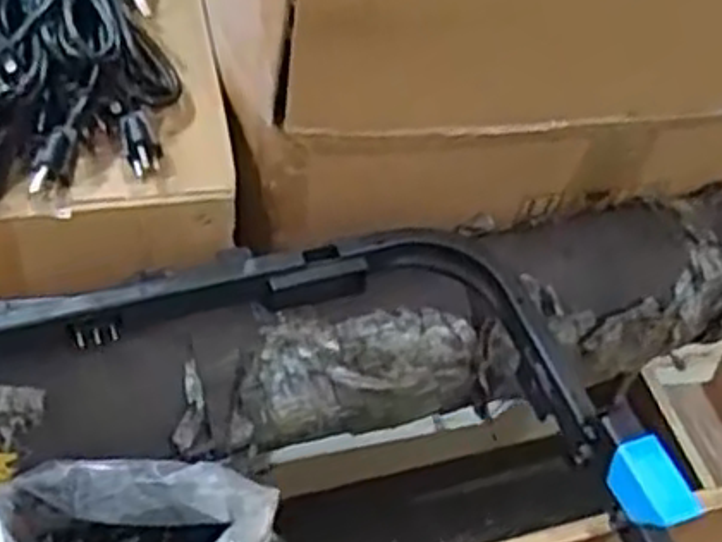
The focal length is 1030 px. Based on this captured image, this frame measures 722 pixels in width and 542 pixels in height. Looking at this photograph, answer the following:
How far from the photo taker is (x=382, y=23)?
2.126 ft

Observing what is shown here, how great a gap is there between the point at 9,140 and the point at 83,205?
0.222 ft

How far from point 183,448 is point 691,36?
1.433 ft

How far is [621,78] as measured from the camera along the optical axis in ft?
2.343

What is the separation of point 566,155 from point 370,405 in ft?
0.760

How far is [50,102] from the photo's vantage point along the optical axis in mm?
708

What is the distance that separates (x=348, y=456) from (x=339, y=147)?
0.486 m

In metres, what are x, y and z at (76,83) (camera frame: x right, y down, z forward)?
(-0.198, -0.130, 0.714)

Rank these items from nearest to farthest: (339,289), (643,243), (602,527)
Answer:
(602,527)
(339,289)
(643,243)

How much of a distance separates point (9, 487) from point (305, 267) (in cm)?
24.9

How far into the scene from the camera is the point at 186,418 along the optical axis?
698 millimetres

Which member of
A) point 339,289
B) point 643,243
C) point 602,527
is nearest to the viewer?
point 602,527

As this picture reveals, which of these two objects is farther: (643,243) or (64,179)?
(643,243)

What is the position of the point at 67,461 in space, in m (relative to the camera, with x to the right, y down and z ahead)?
(-0.196, 0.128, 0.676)

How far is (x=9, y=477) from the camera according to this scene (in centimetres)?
67.6

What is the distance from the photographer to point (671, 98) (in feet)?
2.443

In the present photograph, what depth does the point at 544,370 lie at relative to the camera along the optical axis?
2.264 ft

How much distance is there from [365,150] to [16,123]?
0.238 m

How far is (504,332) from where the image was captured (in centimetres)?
73.7

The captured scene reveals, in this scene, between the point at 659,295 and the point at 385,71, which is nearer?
the point at 385,71

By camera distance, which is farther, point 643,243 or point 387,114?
point 643,243

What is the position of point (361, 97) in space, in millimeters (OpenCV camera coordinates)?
(0, -114, 689)

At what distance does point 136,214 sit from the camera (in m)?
0.684
